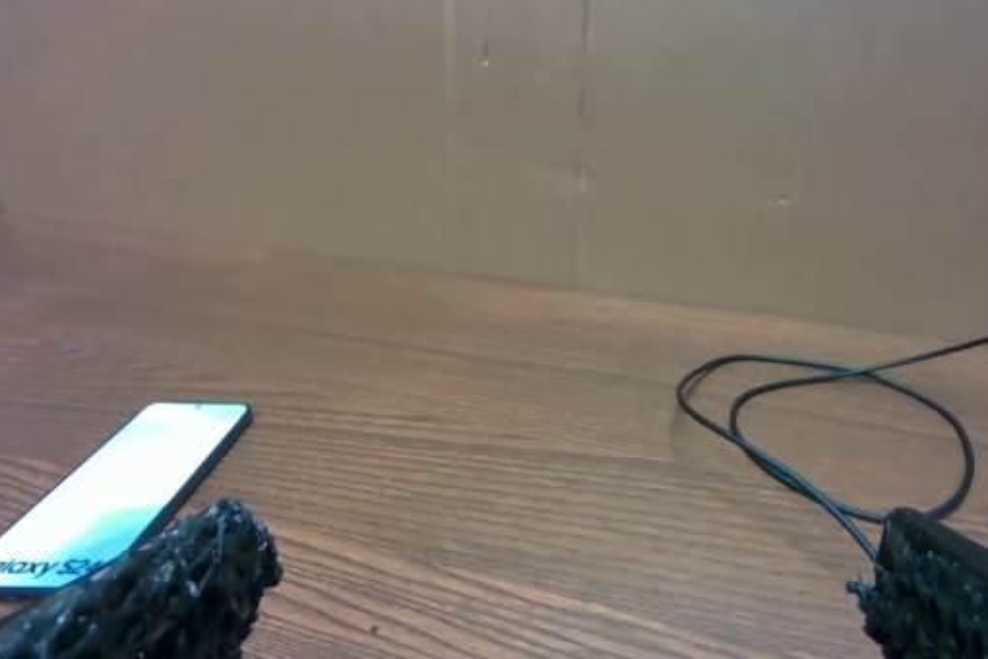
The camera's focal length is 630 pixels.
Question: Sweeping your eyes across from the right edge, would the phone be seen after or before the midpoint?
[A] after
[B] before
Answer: A

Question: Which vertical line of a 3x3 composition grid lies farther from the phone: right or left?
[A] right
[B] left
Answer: A

